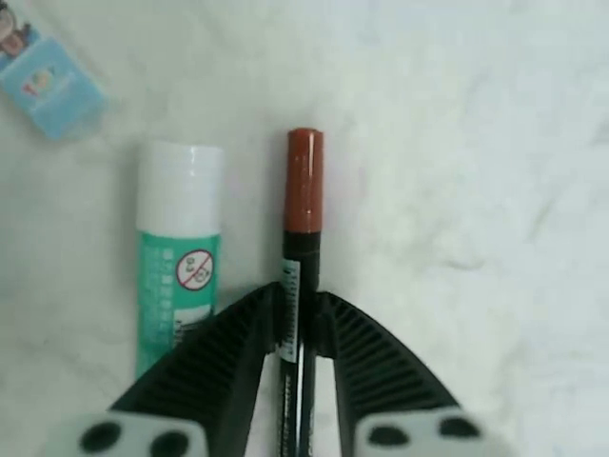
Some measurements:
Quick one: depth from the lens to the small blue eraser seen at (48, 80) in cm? 9.9
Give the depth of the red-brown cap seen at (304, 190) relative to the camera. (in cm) 11.8
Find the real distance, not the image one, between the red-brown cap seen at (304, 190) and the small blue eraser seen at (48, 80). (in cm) 6.6
